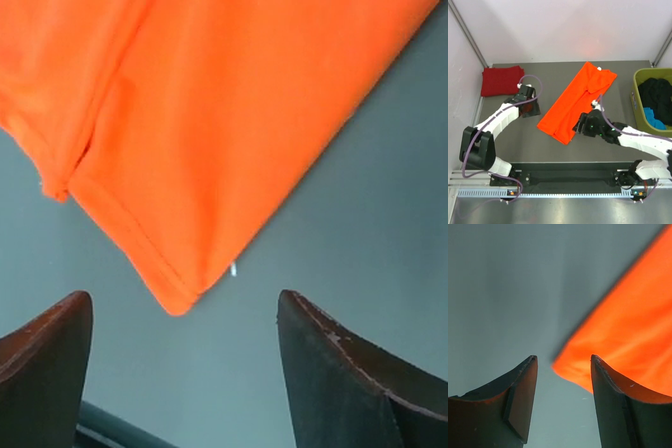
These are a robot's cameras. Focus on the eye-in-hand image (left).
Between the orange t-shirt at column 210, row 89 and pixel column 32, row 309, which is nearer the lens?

orange t-shirt at column 210, row 89

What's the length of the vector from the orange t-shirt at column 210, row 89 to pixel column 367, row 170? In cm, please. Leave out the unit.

7.6

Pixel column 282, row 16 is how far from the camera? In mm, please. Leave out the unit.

197

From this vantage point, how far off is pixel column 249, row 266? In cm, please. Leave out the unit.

23.6

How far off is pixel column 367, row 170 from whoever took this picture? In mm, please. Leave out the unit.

199

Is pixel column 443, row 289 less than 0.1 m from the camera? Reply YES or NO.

NO.

